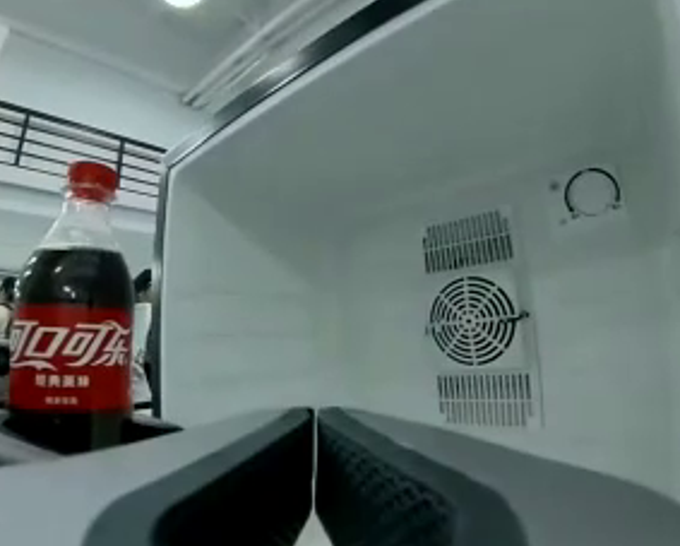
- depth at the point at (x=515, y=224): 319 mm
- depth at the point at (x=68, y=220): 166 mm
- depth at the point at (x=522, y=299): 313 mm
- depth at the point at (x=61, y=70): 3161 mm
